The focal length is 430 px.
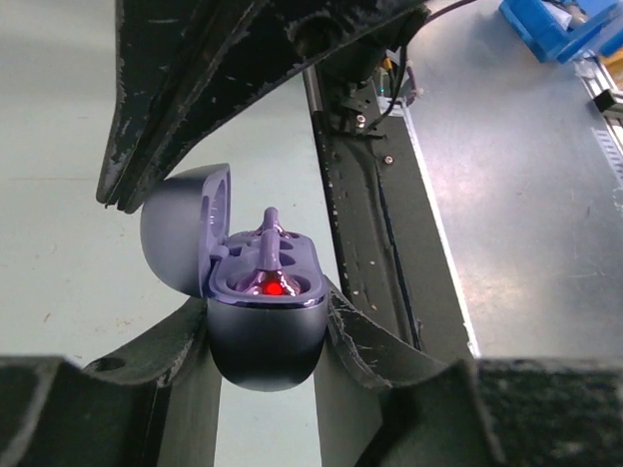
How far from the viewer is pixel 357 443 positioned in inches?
2.91

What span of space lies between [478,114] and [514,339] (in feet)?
1.006

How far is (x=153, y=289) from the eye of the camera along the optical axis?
335 millimetres

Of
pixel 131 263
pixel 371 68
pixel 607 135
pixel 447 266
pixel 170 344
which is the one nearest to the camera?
pixel 170 344

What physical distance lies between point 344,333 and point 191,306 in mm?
41

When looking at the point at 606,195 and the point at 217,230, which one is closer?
the point at 217,230

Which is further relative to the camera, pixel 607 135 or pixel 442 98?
pixel 607 135

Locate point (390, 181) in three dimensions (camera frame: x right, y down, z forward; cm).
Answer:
(8.5, -5.7, 47.6)

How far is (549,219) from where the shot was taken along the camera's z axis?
548mm

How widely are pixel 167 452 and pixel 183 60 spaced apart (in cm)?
6.8

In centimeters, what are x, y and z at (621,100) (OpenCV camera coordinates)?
(47.6, -20.6, 69.8)

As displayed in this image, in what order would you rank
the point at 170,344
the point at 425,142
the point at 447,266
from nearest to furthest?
the point at 170,344 < the point at 447,266 < the point at 425,142

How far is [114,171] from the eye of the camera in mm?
103

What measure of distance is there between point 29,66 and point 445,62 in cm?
52.1

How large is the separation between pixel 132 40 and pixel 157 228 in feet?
0.118

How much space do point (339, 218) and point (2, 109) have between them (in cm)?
32.2

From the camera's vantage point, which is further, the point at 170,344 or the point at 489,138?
the point at 489,138

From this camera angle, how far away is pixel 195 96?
0.084 meters

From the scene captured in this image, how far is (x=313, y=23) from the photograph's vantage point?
2.80 inches

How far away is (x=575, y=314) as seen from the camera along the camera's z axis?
1.609 feet

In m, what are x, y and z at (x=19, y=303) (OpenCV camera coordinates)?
(-0.212, 0.051, 0.293)

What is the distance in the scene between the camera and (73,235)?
0.329 m

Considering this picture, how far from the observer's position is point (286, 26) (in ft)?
0.235
